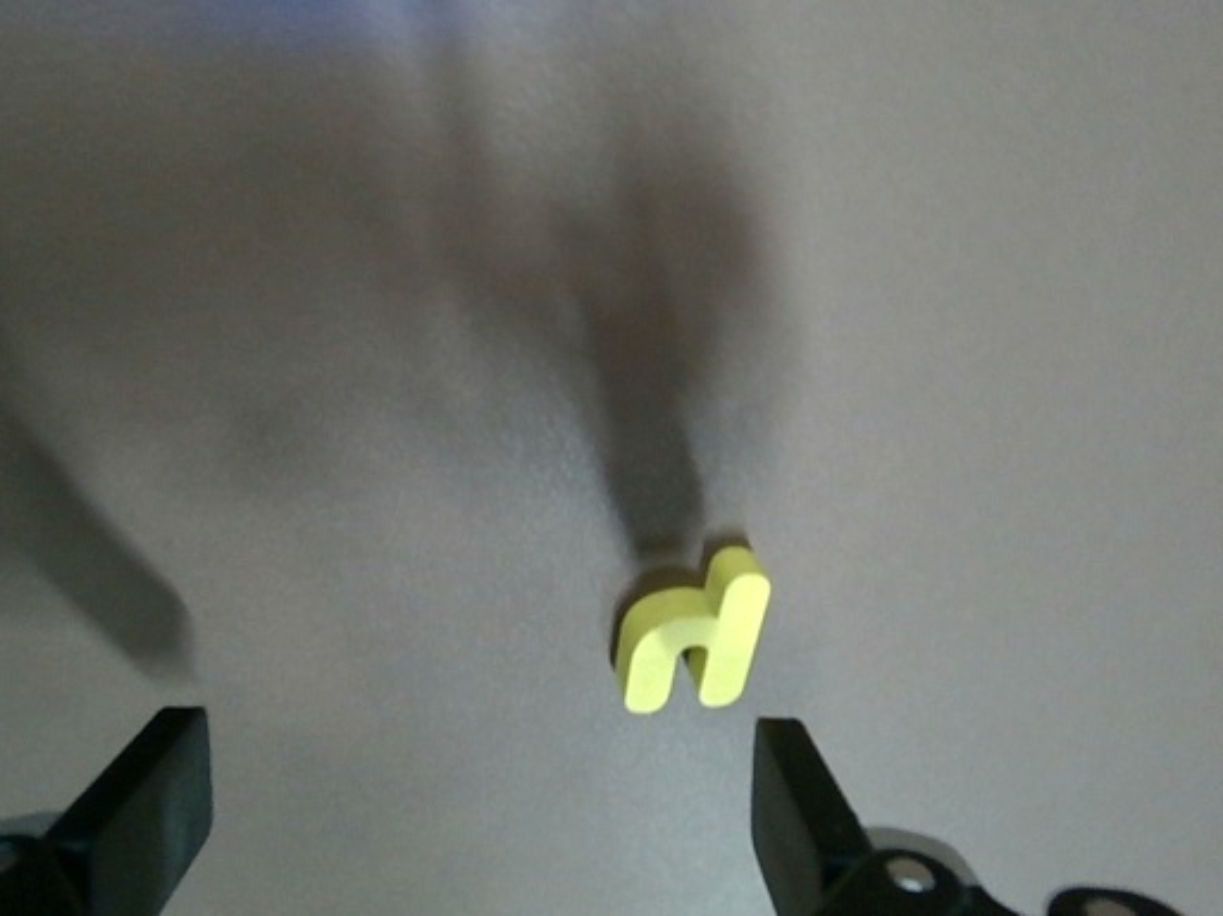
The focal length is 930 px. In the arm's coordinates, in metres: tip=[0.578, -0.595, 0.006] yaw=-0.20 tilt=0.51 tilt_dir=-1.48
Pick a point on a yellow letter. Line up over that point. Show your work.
Yellow letter: at (711, 621)
Going straight down, the gripper lands at: (475, 701)
Error right in the image ≈ 0.042 m
Error up in the image ≈ 0.022 m
Image right, in the arm's axes = (cos(yaw), sin(yaw)) = (cos(-0.20), sin(-0.20)) = (0.980, -0.199)
Image up, in the arm's axes = (-sin(yaw), cos(yaw)) = (0.199, 0.980)
Move = error right × image right + error up × image up = 0.042 × (0.980, -0.199) + 0.022 × (0.199, 0.980) = (0.046, 0.013) m
New position = tip + move = (0.578, -0.595) + (0.046, 0.013) = (0.624, -0.582) m
Length of the move = √(0.046² + 0.013²) = 0.048 m
Lined up before moving (within 0.02 m)? 0.048 ≥ 0.02, so no
